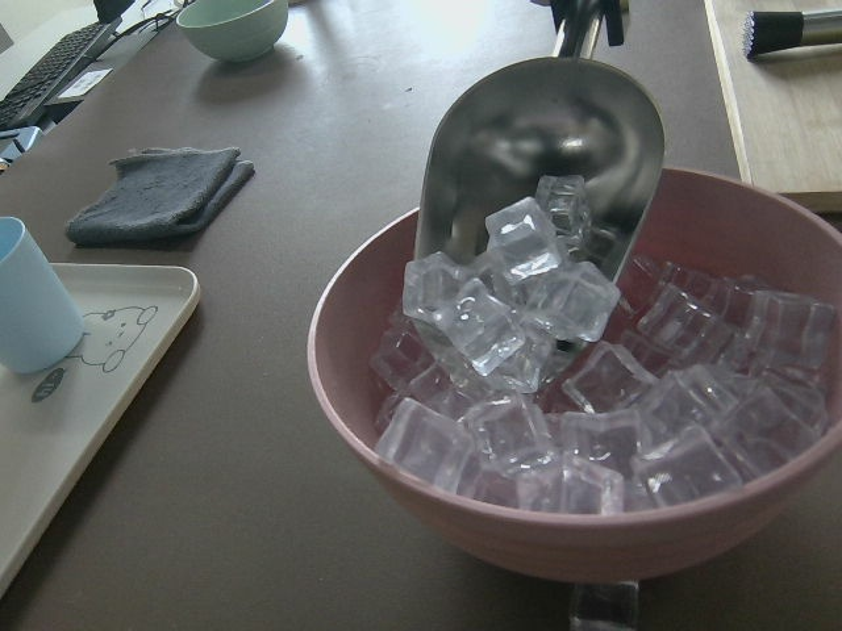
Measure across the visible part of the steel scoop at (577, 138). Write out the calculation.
Physical size ≈ 9.3 cm
Edges: (441, 121), (663, 149)
Size in the image = √((663 - 441)² + (149 - 121)²) = 224 px
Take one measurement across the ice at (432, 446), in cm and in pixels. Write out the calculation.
Physical size ≈ 2.9 cm
Edges: (389, 424), (465, 464)
Size in the image = √((465 - 389)² + (464 - 424)²) = 86 px
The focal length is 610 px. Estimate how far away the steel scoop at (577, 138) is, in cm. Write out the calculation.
Depth = focal length × physical size / size in the image = 610 × 9.3 / 224 = 25.3 cm
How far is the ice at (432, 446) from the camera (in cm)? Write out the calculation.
Depth = focal length × physical size / size in the image = 610 × 2.9 / 86 = 20.6 cm
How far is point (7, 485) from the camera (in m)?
0.35
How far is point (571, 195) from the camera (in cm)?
25.5
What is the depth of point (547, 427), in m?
0.21
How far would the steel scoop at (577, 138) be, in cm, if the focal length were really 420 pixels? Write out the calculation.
Depth = focal length × physical size / size in the image = 420 × 9.3 / 224 = 17.4 cm
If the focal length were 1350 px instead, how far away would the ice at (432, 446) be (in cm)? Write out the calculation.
Depth = focal length × physical size / size in the image = 1350 × 2.9 / 86 = 45.5 cm
